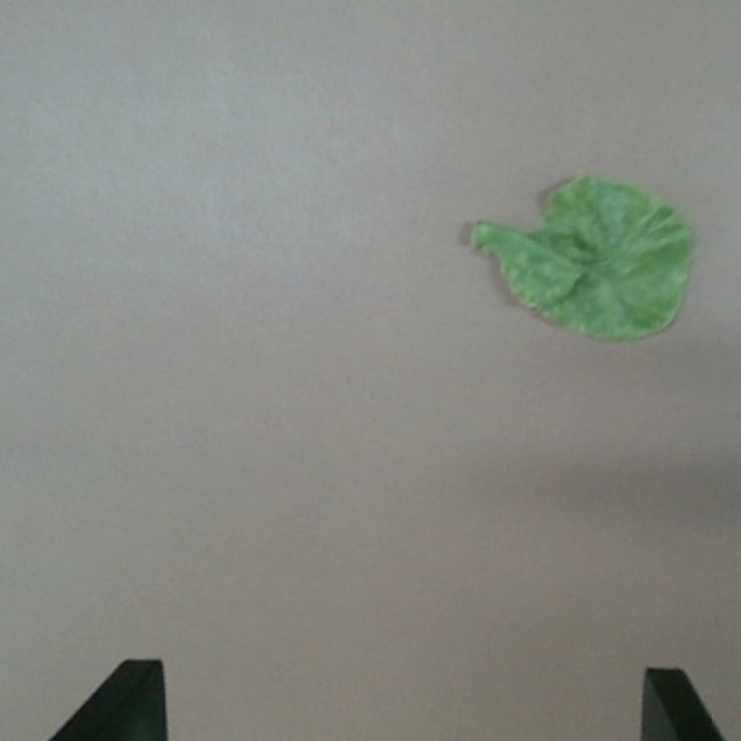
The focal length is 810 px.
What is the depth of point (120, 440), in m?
0.583
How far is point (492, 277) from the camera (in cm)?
55.9
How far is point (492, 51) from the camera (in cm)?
53.1
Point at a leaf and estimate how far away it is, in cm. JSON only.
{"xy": [601, 260], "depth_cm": 55.2}
